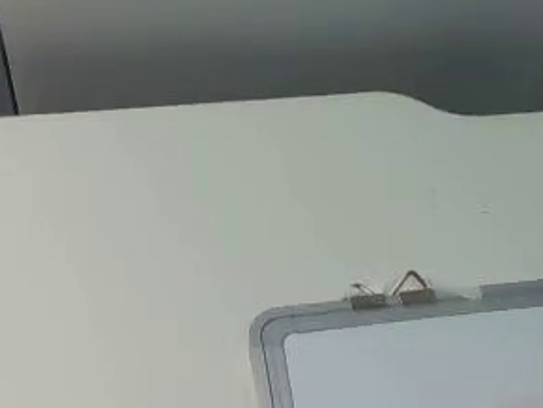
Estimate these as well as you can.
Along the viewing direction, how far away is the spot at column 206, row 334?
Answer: 60.1cm
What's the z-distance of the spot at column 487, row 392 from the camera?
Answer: 57.2cm
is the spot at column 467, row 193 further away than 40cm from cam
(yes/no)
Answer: yes
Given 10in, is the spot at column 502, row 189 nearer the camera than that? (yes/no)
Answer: no
